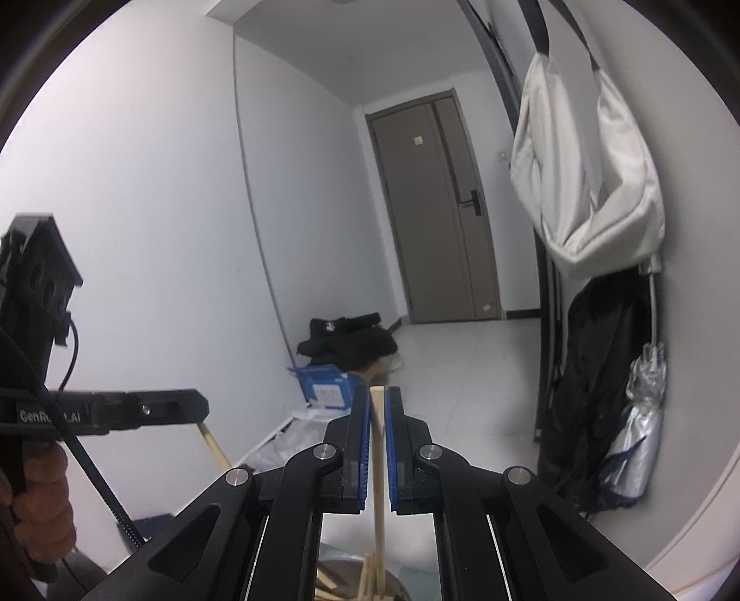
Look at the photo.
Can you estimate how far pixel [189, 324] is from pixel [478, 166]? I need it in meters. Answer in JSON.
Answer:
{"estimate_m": 2.184}
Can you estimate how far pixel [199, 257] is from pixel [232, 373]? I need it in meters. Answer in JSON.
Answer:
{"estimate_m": 0.497}
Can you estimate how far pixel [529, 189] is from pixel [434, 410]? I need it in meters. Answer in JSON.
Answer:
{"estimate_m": 1.201}
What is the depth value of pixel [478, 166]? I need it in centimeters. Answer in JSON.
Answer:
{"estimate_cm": 190.8}
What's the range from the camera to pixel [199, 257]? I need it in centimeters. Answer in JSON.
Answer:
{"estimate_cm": 95.8}
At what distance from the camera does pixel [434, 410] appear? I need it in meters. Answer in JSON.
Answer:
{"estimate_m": 1.312}
